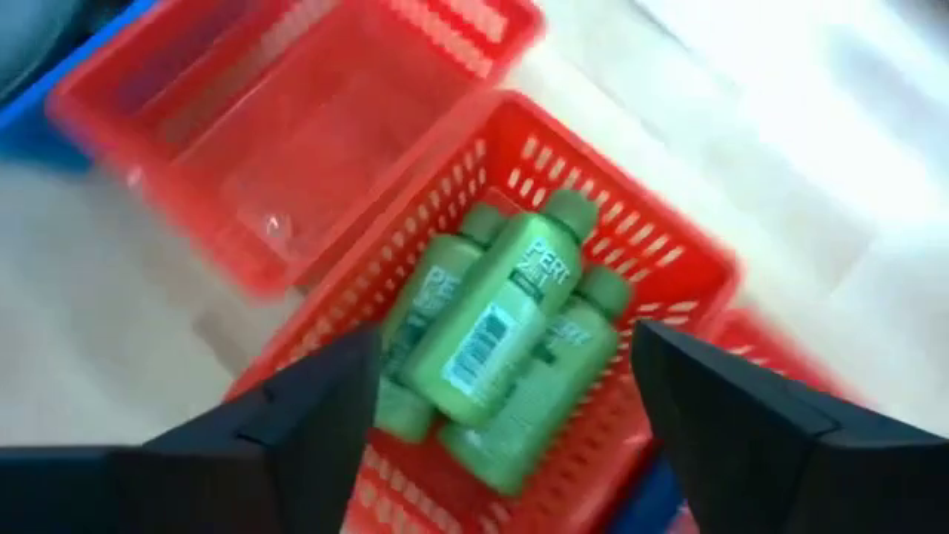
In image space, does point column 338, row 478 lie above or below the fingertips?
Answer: below
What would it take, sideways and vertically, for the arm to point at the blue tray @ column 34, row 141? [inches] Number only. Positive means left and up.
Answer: (7.1, 1.4)
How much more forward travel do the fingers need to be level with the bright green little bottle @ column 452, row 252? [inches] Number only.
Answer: 3.4
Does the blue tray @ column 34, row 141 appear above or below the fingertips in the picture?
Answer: above
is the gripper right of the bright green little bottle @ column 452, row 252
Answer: yes
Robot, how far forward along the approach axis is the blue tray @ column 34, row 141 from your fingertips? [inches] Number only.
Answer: 3.7
